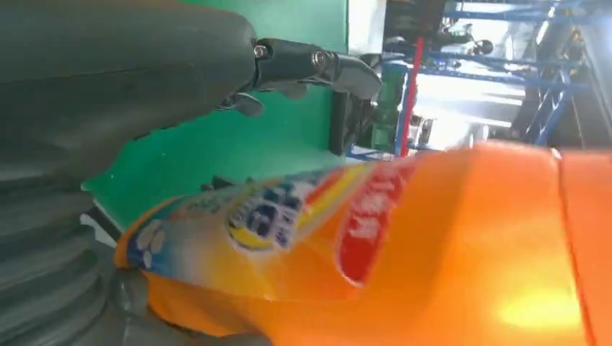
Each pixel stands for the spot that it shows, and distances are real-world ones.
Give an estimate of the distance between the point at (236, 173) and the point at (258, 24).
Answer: 23.0 cm
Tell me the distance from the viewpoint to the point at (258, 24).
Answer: 46.4 cm
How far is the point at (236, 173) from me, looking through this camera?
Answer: 48.7 cm
